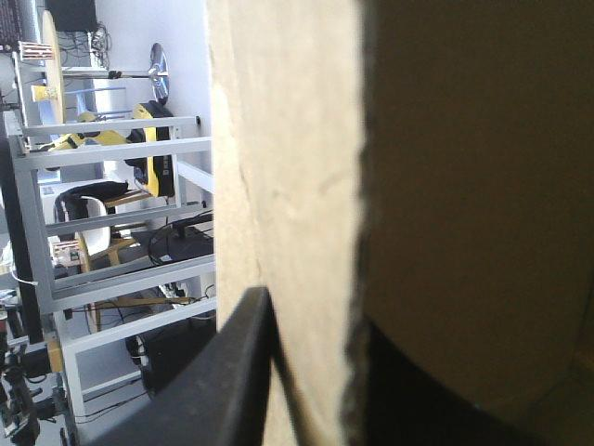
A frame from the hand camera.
Is the gap between the camera and the spot at pixel (45,341) smaller than 5m?
Answer:
yes
For this image, determine the depth of the spot at pixel (224,425). In m, please.
Answer:
0.06
the depth at the spot at pixel (109,360)? In m, please.
Answer:
3.22
Distance of the spot at pixel (28,381) from the lens? In m, please.
Answer:
2.45
Camera-to-spot at pixel (156,384) range? In m, please.
Answer:
2.64
